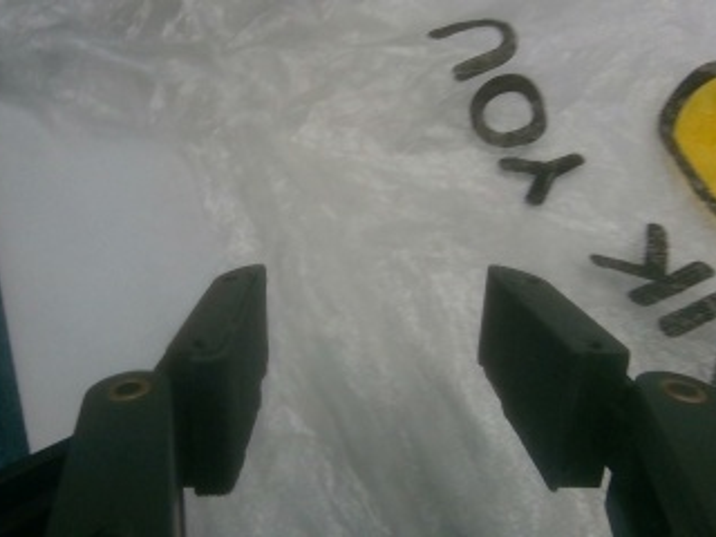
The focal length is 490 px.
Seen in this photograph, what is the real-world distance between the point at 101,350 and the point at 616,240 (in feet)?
0.518

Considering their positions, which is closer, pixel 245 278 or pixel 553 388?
pixel 553 388

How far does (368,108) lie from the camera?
18.6 centimetres

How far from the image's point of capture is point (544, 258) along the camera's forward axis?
0.152 m

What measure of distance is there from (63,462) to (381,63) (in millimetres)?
183

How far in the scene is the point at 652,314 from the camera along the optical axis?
0.467 ft

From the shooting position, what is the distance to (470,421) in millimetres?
125

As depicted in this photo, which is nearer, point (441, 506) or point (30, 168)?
point (441, 506)

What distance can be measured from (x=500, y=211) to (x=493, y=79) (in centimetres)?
6.7

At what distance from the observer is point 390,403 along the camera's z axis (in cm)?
12.7

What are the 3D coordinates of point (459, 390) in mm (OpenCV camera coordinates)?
(27, 32, 129)

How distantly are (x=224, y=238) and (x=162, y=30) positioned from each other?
4.69 inches

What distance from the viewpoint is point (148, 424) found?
5.9 centimetres

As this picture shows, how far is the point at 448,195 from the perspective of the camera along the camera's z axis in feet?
0.541

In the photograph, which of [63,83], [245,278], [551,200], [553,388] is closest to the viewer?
[553,388]

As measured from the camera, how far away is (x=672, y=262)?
0.152 metres

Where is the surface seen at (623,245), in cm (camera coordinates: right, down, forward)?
(8.2, -0.7, 15.5)
